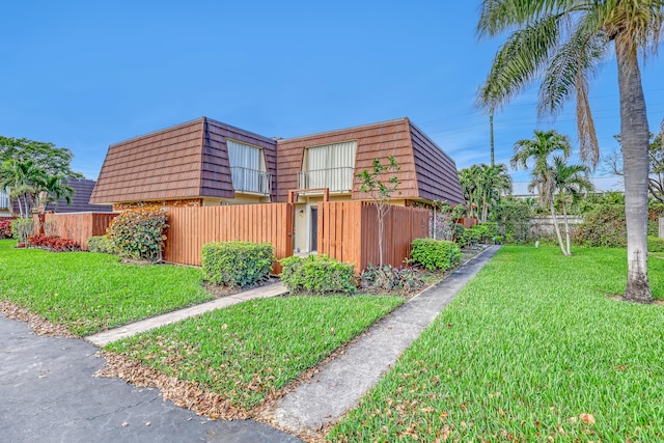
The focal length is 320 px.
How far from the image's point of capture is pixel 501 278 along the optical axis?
26.2ft

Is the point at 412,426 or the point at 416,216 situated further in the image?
the point at 416,216

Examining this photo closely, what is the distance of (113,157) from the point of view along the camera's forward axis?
16.2 meters

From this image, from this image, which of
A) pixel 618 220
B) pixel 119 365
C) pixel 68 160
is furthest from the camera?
pixel 68 160

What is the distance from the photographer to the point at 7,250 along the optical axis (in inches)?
520

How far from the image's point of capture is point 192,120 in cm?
1281

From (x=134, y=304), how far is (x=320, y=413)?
4.40 meters

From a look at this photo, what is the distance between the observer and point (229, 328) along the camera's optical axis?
4.26 metres

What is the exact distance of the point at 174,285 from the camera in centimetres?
682

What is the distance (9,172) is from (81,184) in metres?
11.9

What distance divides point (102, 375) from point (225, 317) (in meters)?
1.68

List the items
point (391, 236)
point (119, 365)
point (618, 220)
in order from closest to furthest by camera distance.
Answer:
point (119, 365)
point (391, 236)
point (618, 220)

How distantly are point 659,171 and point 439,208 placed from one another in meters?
9.40

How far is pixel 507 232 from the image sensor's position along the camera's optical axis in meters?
22.2

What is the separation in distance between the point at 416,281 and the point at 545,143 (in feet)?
33.0

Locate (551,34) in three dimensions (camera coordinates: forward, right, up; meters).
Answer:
(6.77, 4.72, 4.01)

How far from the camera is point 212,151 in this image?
1245 cm

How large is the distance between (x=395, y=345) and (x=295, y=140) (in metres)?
12.5

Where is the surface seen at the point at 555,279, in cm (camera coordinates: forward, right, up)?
(788, 559, -145)

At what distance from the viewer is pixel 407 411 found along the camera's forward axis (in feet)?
8.19

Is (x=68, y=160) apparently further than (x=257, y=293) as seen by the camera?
Yes

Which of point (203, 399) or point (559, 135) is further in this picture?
point (559, 135)

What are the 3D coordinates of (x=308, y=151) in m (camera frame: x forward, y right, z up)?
(14.62, -1.08, 3.23)
